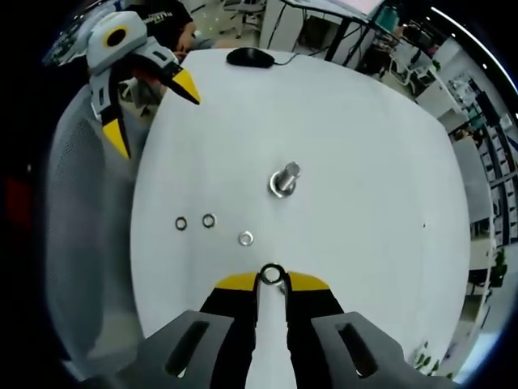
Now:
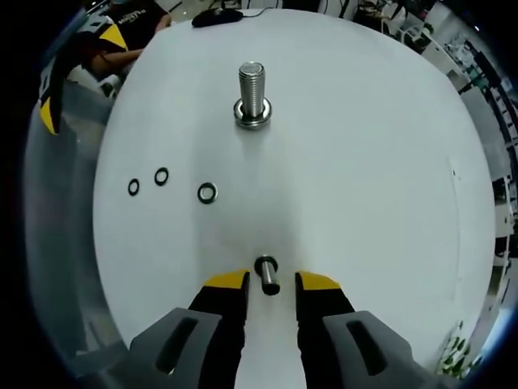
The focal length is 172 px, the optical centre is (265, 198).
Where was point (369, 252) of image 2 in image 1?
[343, 283]
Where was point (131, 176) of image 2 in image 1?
[177, 213]
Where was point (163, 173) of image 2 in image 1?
[210, 219]
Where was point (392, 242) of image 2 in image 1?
[361, 278]
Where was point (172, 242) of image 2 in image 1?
[215, 270]
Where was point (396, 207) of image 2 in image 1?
[366, 255]
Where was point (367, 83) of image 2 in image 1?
[365, 155]
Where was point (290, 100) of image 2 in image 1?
[307, 173]
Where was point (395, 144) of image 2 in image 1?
[375, 210]
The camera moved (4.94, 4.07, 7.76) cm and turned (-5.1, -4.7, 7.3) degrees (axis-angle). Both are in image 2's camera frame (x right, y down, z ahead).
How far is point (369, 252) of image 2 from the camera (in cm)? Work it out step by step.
Match in image 1: (343, 283)
Lens distortion: too large to triangulate
Estimated depth ≈ 14.4 cm
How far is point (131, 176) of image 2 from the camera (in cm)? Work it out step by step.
Match in image 1: (177, 213)
Lens distortion: too large to triangulate
Estimated depth ≈ 14.9 cm
